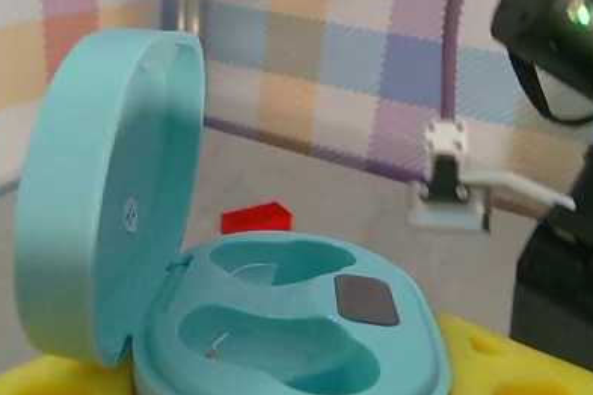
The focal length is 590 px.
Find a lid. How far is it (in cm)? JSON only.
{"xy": [100, 116], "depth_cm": 5.5}
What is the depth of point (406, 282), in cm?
8.9
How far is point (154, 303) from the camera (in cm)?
7.8
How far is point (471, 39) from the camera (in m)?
0.724
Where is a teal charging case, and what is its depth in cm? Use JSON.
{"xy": [290, 367], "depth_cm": 7.3}
